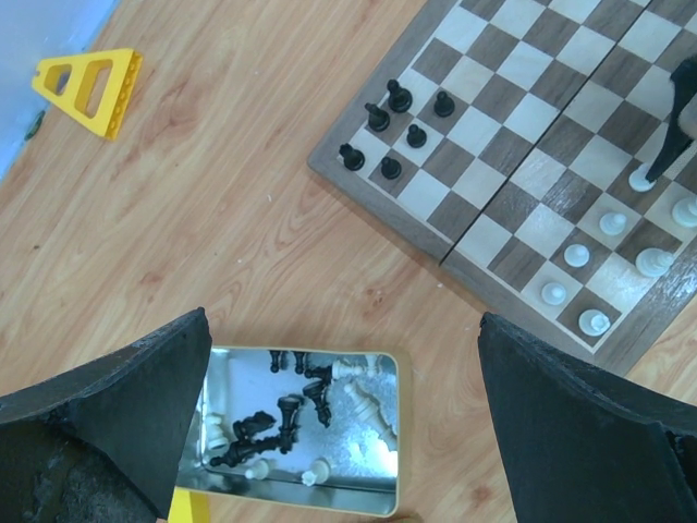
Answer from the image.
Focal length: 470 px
What is the distance between the camera and the silver tin at (374, 430)? Use centimetres. No need to be exact. 38 cm
Please tell me the depth of the spot at pixel (427, 464) as seen from the camera. Use centimetres. No need to be exact. 37 cm
closer to camera: the spot at pixel (492, 291) or the spot at pixel (73, 328)? The spot at pixel (492, 291)
what is distance between the spot at pixel (492, 291) and the spot at pixel (4, 307)
Use centimetres. No need to be exact. 51 cm
Which is nearer to the camera, would you say: the spot at pixel (220, 314) or the spot at pixel (69, 390)? The spot at pixel (69, 390)
